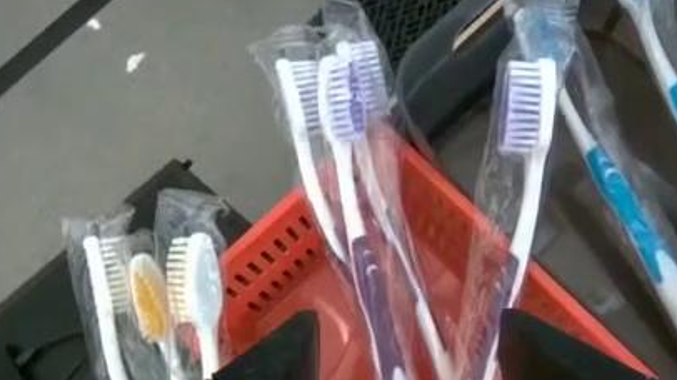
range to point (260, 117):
123.7 centimetres
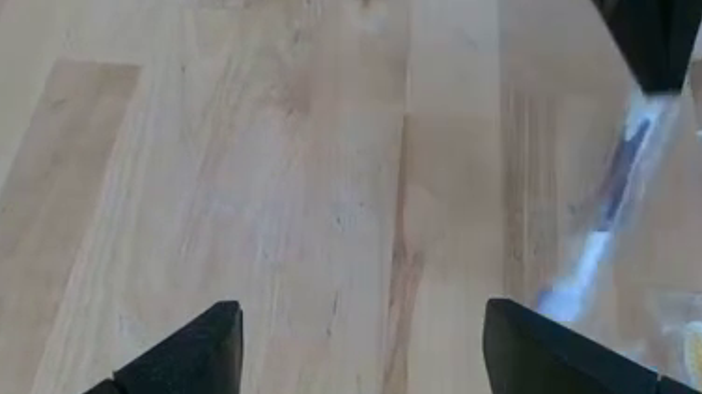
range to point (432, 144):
29.3 centimetres
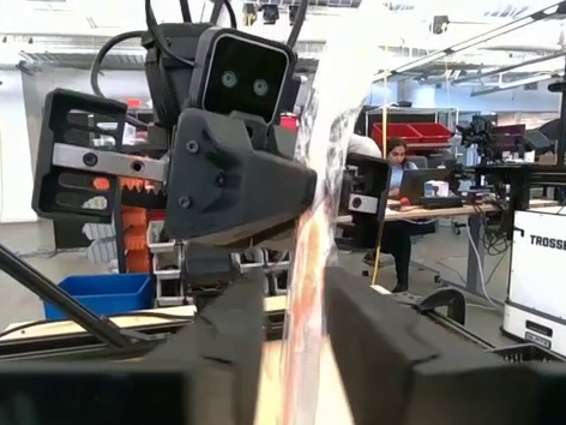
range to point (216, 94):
20.6 centimetres
